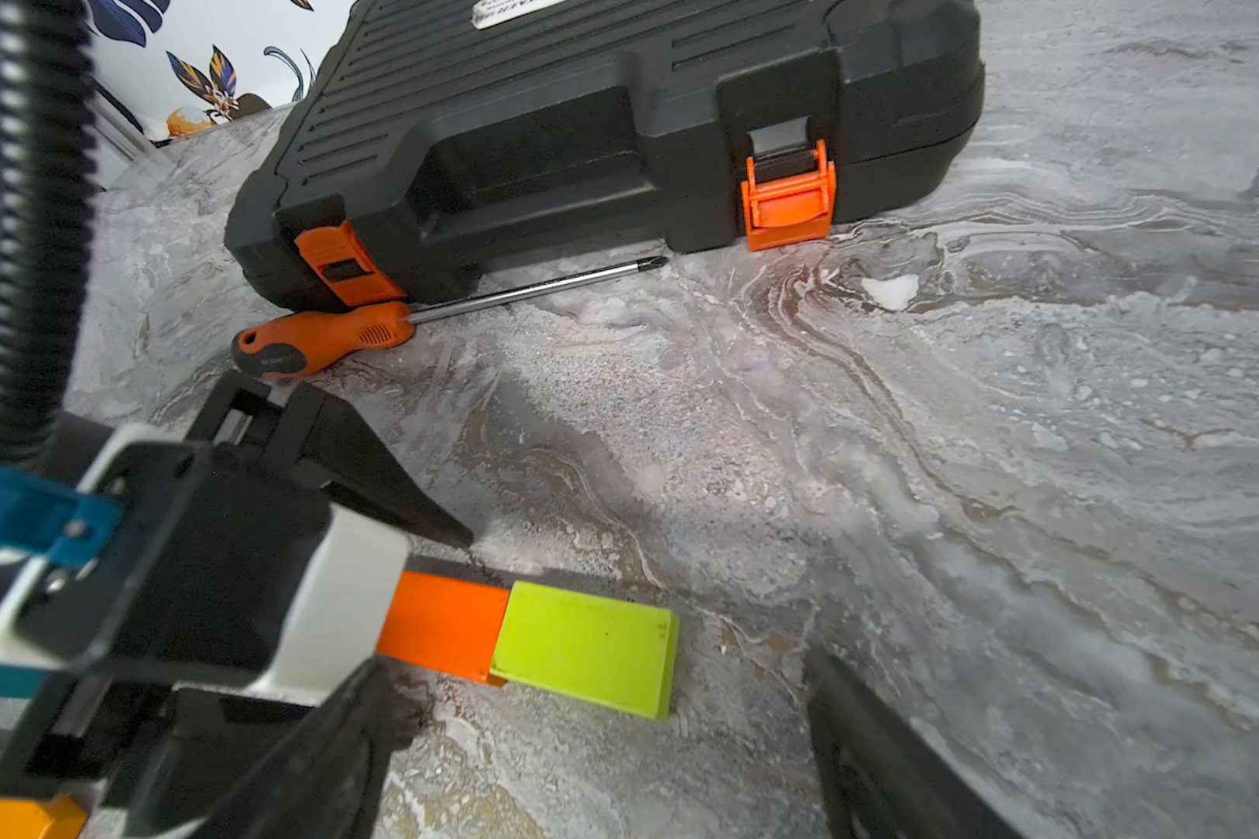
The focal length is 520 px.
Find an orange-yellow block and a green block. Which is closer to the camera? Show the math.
Orange-yellow block: pixel (4, 833), depth ≈ 21.0 cm
Green block: pixel (592, 648), depth ≈ 17.0 cm
Comparison: 17.0 < 21.0
Answer: green block
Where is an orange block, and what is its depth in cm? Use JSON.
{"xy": [443, 623], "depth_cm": 19.2}
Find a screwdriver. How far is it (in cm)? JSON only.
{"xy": [293, 346], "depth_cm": 29.3}
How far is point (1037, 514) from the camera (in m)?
0.164
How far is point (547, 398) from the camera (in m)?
0.250
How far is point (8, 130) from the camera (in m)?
0.068
